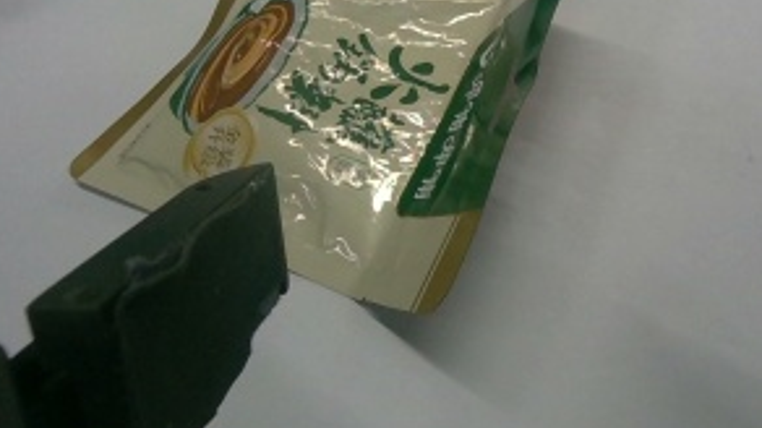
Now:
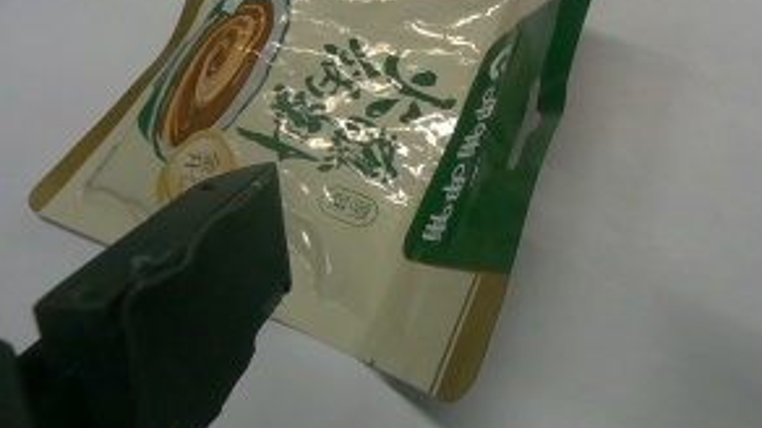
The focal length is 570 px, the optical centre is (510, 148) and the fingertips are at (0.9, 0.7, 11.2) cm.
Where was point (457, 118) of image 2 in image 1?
[449, 100]
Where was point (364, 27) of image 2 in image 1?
[372, 24]
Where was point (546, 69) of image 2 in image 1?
[524, 50]
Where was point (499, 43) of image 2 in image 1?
[489, 37]
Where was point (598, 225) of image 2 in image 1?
[567, 191]
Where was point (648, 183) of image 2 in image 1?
[613, 156]
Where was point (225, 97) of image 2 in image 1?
[248, 81]
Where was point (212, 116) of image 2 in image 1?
[236, 96]
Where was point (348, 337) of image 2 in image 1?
[345, 281]
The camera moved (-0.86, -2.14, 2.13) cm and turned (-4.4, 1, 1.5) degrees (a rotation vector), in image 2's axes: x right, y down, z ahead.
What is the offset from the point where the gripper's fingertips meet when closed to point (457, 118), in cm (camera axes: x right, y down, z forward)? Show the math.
In image 1: (449, 100)
Lens distortion: small
Corrected for the turn = (449, 100) rotated by (4.4, -1, -1.5) degrees = (436, 57)
Shift in y = 57 - 118 = -61 px
Pixels from centre = 57 - 148 = -91 px
Depth = (focal length · move down - pixels from centre · move ahead) / shift = (570 · (-2.14) - (-91) · 2.13) / (-61) = (-1219.8 - (-193.83)) / (-61) = -1025.97 / (-61) = 16.8 cm
Right of the camera = (x - centre x) · depth / focal length = (457 - 510) · 16.8 / 570 = -1.6 cm
Down from the camera = (y - centre y) · depth / focal length = (118 - 148) · 16.8 / 570 = -0.9 cm
Offset = (right, down, depth) - fingertips = (-1.6, -0.9, 16.8) - (0.9, 0.7, 11.2) = (-2.5, -1.6, 5.6) cm
Is that point where the fingertips would close? no
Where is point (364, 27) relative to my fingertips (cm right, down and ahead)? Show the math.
In image 1: (372, 24)
Lens distortion: small
Corrected for the turn = (372, 24) rotated by (4.4, -1, -1.5) degrees = (355, -19)
Shift in y = -19 - 27 = -46 px
Pixels from centre = -19 - 148 = -167 px
Depth = (focal length · move down - pixels from centre · move ahead) / shift = (570 · (-2.14) - (-167) · 2.13) / (-46) = (-1219.8 - (-355.71)) / (-46) = -864.09 / (-46) = 18.8 cm
Right of the camera = (x - centre x) · depth / focal length = (364 - 510) · 18.8 / 570 = -4.8 cm
Down from the camera = (y - centre y) · depth / focal length = (27 - 148) · 18.8 / 570 = -4.0 cm
Offset = (right, down, depth) - fingertips = (-4.8, -4.0, 18.8) - (0.9, 0.7, 11.2) = (-5.7, -4.7, 7.6) cm
Is that point where the fingertips would close? no
